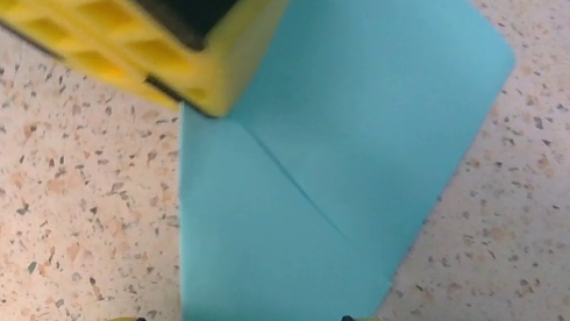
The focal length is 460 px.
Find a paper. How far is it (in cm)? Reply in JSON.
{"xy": [310, 190], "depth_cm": 14.4}
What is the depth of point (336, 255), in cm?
13.9
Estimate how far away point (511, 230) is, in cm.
15.0
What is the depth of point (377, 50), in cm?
16.4
